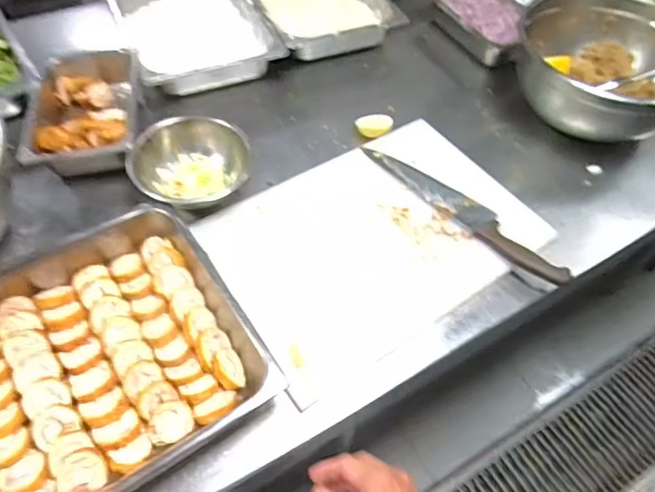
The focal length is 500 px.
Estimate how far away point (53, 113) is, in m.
0.793
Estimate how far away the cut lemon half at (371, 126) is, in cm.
86.4
